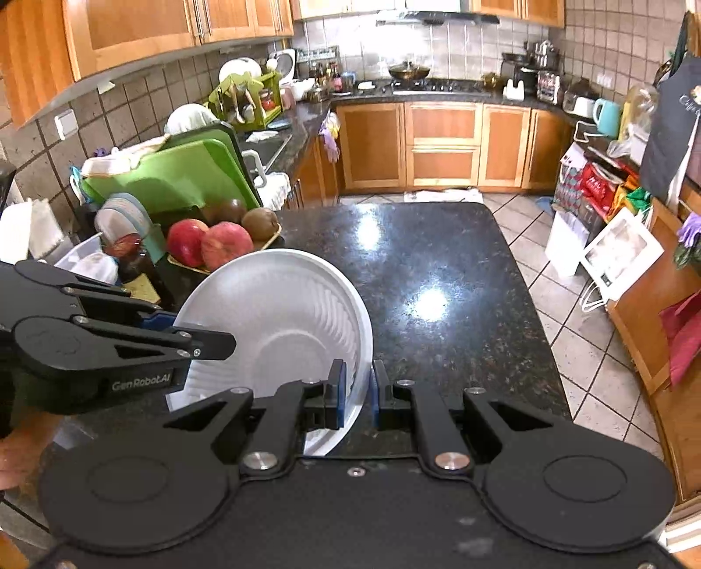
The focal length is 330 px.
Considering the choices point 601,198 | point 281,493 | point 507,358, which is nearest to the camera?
point 281,493

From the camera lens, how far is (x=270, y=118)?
1.756 meters

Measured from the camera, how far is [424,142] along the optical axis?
2.333m

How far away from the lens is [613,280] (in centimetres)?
113.7

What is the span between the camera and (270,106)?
71.24 inches

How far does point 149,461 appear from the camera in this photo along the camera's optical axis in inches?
1.91

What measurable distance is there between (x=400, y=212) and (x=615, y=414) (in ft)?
4.913

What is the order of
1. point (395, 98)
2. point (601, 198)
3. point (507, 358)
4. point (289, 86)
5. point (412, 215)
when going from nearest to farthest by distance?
point (507, 358)
point (412, 215)
point (601, 198)
point (289, 86)
point (395, 98)

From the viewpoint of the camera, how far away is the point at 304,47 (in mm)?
2273

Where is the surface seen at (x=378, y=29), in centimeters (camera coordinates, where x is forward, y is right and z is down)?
(213.1, 16.6, -223.6)

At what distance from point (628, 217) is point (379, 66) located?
2.352 meters

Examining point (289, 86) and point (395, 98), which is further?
point (395, 98)

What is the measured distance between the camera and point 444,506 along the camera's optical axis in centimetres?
4.5

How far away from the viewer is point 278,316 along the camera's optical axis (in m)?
0.196

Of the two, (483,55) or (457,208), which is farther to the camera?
(483,55)

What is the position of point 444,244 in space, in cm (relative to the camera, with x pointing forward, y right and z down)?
(51.0, 13.7, -7.4)

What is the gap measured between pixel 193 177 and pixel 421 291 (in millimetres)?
487

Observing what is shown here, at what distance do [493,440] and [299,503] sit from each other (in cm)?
4.5

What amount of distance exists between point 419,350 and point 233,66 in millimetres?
1854

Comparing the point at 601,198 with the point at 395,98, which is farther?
the point at 395,98

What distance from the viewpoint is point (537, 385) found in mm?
315

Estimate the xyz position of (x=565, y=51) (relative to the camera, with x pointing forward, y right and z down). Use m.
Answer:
(1.761, 1.734, -2.008)

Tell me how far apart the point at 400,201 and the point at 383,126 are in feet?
2.049
